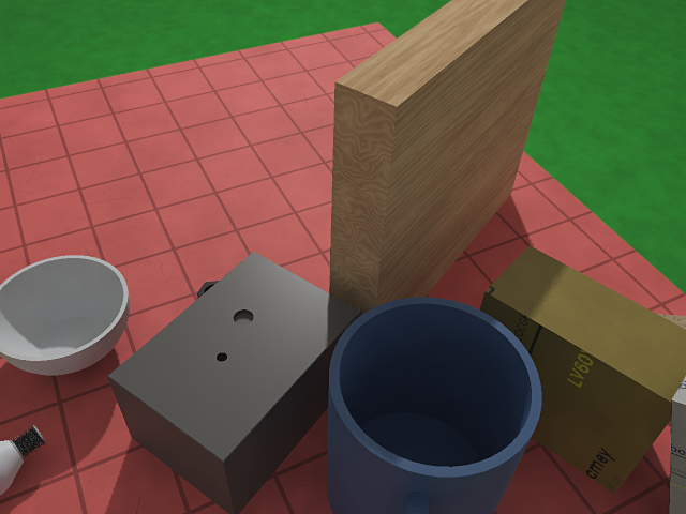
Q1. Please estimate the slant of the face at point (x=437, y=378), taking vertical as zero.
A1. Around 0 degrees.

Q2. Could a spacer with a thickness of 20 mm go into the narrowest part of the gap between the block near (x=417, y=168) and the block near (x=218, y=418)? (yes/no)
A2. No.

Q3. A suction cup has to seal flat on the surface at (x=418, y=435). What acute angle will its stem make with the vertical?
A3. Around 0 degrees.

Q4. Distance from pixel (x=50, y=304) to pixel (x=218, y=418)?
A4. Around 176 mm.

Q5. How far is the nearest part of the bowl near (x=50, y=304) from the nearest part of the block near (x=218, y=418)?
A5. Around 37 mm.

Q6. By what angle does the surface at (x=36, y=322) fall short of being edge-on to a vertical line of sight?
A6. Around 44 degrees.

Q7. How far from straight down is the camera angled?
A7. Around 45 degrees.

